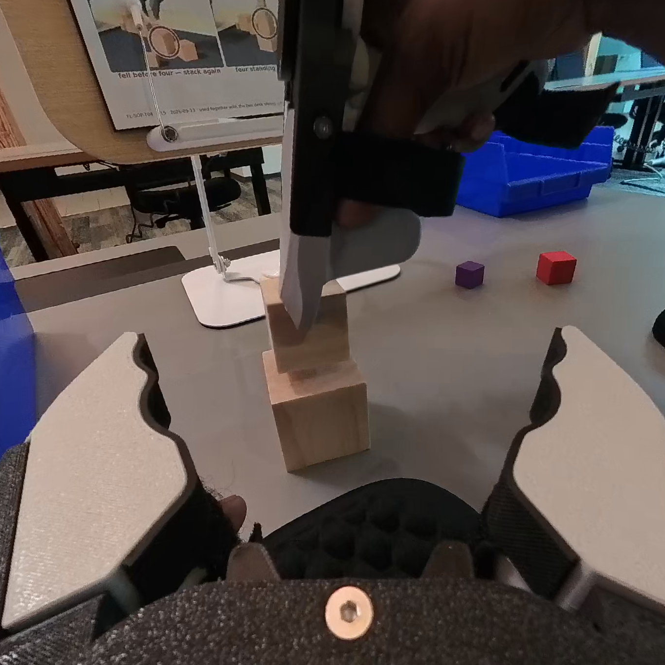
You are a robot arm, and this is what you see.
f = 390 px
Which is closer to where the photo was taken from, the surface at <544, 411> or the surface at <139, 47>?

the surface at <544, 411>

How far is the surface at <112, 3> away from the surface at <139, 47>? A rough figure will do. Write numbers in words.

three centimetres

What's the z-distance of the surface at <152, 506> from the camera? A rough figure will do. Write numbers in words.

seven centimetres

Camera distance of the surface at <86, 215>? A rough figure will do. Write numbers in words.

three hundred ninety-seven centimetres

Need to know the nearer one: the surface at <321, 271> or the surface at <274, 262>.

the surface at <321, 271>

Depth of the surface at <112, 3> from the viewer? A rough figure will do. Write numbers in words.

thirty centimetres

